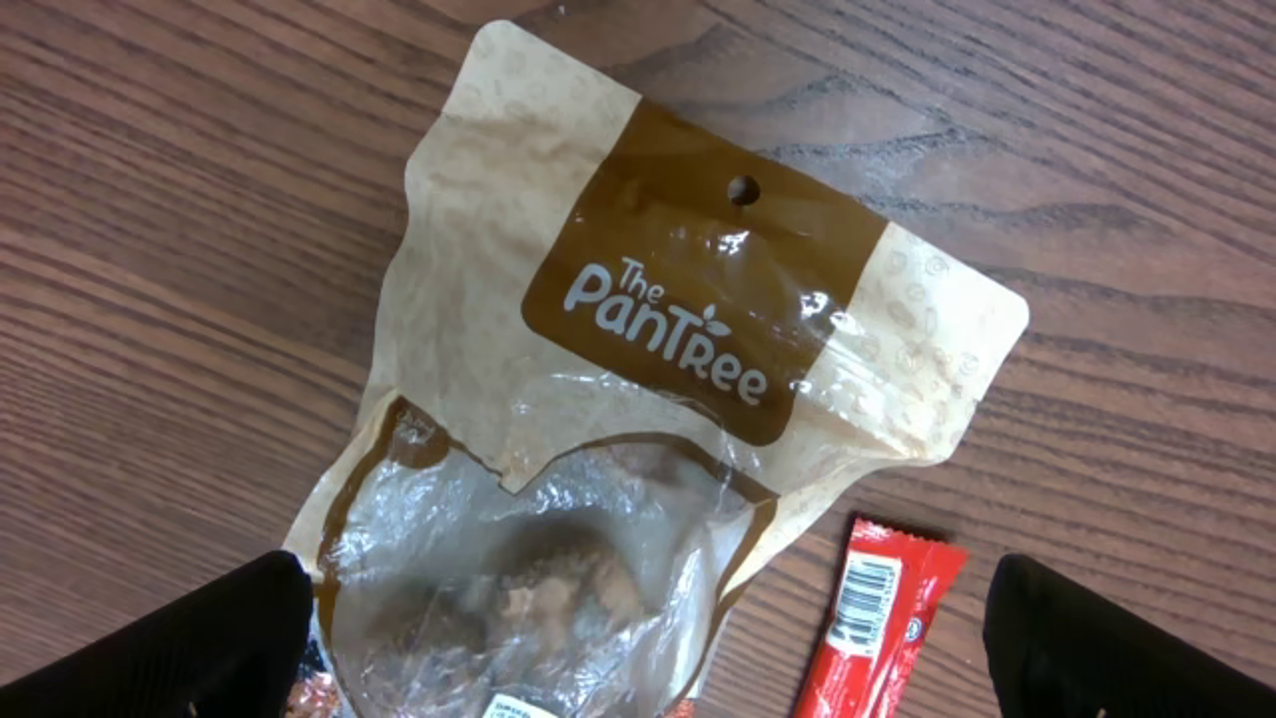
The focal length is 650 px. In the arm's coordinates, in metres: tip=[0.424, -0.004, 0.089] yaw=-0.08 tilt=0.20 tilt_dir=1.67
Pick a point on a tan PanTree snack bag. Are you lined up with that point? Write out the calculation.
Tan PanTree snack bag: at (680, 346)
Spot straight below the gripper: (645, 428)
Offset right in the picture ≈ 0.008 m
Offset up in the picture ≈ 0.021 m
Picture right, in the arm's axes = (cos(yaw), sin(yaw)) = (cos(-0.08), sin(-0.08)) = (0.997, -0.080)
Picture up, in the arm's axes = (-sin(yaw), cos(yaw)) = (0.080, 0.997)
Move = offset right × picture right + offset up × picture up = 0.008 × (0.997, -0.080) + 0.021 × (0.080, 0.997) = (0.010, 0.020) m
New position = tip + move = (0.424, -0.004) + (0.010, 0.020) = (0.434, 0.016) m
Distance to move = √(0.010² + 0.020²) = 0.022 m
Lined up (within 0.02 m)? 0.022 ≥ 0.02, so no
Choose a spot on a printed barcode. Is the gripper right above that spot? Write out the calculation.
Printed barcode: at (870, 579)
Spot straight below the gripper: (645, 428)
Offset right in the picture ≈ 0.066 m
Offset up in the picture ≈ -0.053 m
Picture right, in the arm's axes = (cos(yaw), sin(yaw)) = (cos(-0.08), sin(-0.08)) = (0.997, -0.080)
Picture up, in the arm's axes = (-sin(yaw), cos(yaw)) = (0.080, 0.997)
Move = offset right × picture right + offset up × picture up = 0.066 × (0.997, -0.080) + (-0.053) × (0.080, 0.997) = (0.062, -0.058) m
New position = tip + move = (0.424, -0.004) + (0.062, -0.058) = (0.486, -0.062) m
Distance to move = √(0.062² + (-0.058)²) = 0.085 m
Lined up (within 0.02 m)? 0.085 ≥ 0.02, so no
